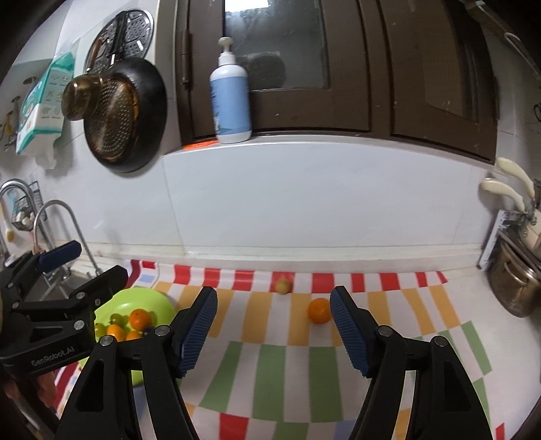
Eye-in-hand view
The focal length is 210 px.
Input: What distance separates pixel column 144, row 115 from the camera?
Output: 24.2 centimeters
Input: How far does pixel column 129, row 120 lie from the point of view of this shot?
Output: 23.8 centimeters
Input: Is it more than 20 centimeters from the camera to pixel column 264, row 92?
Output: yep
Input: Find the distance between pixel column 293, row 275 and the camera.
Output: 38.6 centimeters
